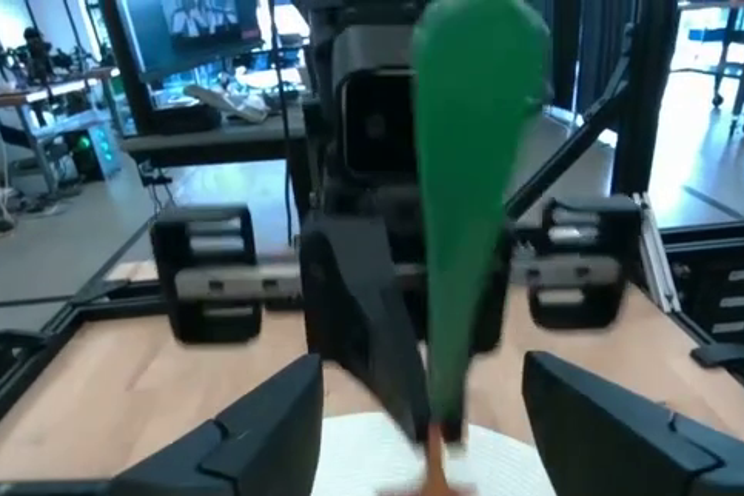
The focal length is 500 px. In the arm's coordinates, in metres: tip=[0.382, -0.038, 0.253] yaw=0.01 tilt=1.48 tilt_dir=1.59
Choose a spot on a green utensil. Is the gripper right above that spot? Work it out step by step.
Green utensil: pixel (481, 46)
Where the gripper would land: (423, 440)
Offset right in the picture ≈ 0.008 m
Offset up in the picture ≈ -0.024 m (as if seen from straight overhead; perspective puts the point's pixel above the landing spot)
Picture right, in the arm's axes = (cos(yaw), sin(yaw)) = (cos(0.01), sin(0.01)) = (1.000, 0.010)
Picture up, in the arm's axes = (-sin(yaw), cos(yaw)) = (-0.010, 1.000)
Move = offset right * picture right + offset up * picture up = 0.008 * (1.000, 0.010) + (-0.024) * (-0.010, 1.000) = (0.008, -0.024) m
New position = tip + move = (0.382, -0.038) + (0.008, -0.024) = (0.390, -0.062) m
Distance to move = sqrt(0.008^2 + (-0.024)^2) = 0.025 m
Lined up (within 0.02 m)? 0.025 >= 0.02, so no
